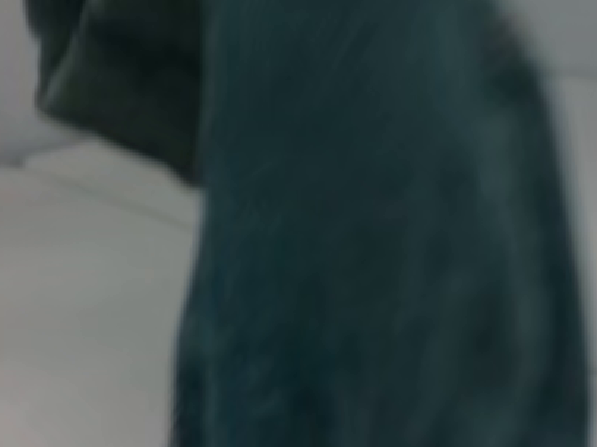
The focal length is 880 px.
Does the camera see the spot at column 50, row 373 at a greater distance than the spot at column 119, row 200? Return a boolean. False
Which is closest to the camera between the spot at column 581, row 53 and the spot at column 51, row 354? The spot at column 51, row 354.
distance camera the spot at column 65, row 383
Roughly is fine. 0.41 m.
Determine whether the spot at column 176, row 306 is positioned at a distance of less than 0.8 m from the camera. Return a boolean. True
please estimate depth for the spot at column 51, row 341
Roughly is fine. 0.46 m.
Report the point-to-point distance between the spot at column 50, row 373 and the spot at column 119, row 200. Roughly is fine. 0.30 m.
